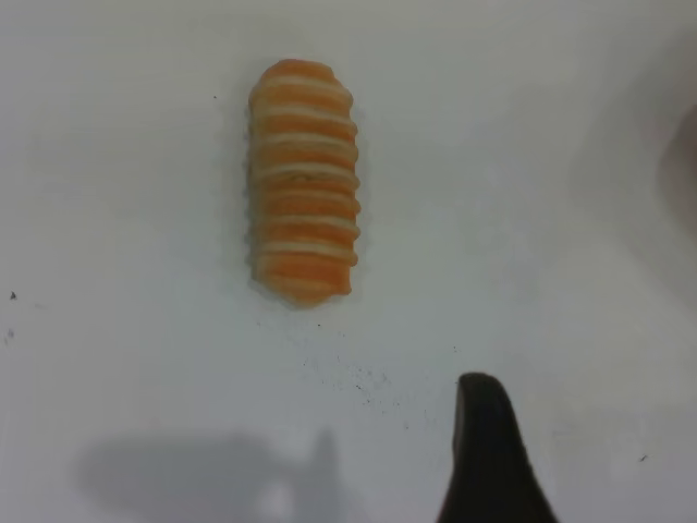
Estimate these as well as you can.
**The bread at (303, 153) width (cm)? A rough figure will do. Write numbers in words.**
Six centimetres.

